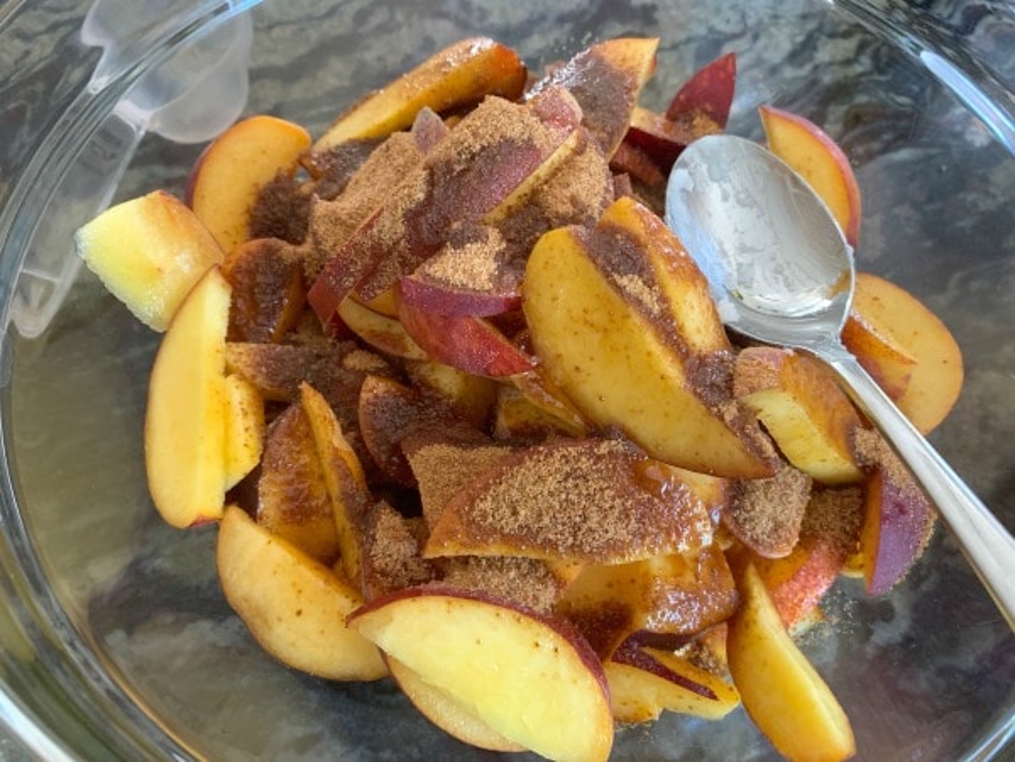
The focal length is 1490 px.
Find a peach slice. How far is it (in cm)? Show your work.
Position in the image: (572, 507)
Opposite edges: (444, 510), (704, 507)
Apparent span = √((704 − 444)² + (510 − 507)²) = 260 px
Physical span ≈ 5.7 cm
Distance = focal length × physical span / apparent span = 1490 × 5.7 / 260 = 32.7 cm
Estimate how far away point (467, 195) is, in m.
0.342
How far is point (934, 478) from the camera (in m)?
0.339
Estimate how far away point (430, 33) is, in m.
0.455
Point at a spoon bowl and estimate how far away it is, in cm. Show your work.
Position in the image: (762, 241)
Opposite edges: (692, 144), (831, 339)
Apparent span = √((831 − 692)² + (339 − 144)²) = 239 px
Physical span ≈ 6.1 cm
Distance = focal length × physical span / apparent span = 1490 × 6.1 / 239 = 38.0 cm
